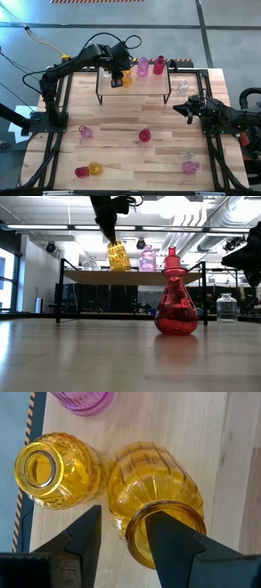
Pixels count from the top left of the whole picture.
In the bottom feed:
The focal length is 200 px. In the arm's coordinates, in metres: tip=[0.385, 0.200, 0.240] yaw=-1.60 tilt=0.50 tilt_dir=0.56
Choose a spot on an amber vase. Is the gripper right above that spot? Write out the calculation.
Amber vase: pixel (154, 508)
Where the gripper would land: (126, 514)
Gap right in the image ≈ 0.016 m
Gap up in the image ≈ 0.003 m
Image right, in the arm's axes = (cos(yaw), sin(yaw)) = (cos(-1.60), sin(-1.60)) = (-0.029, -1.000)
Image up, in the arm's axes = (-sin(yaw), cos(yaw)) = (1.000, -0.029)
Move = gap right × image right + gap up × image up = 0.016 × (-0.029, -1.000) + 0.003 × (1.000, -0.029) = (0.003, -0.016) m
Target = tip + move = (0.385, 0.200) + (0.003, -0.016) = (0.388, 0.184) m
Length of the move = √(0.003² + (-0.016)²) = 0.016 m
Lined up (within 0.02 m)? 0.016 < 0.02, so yes
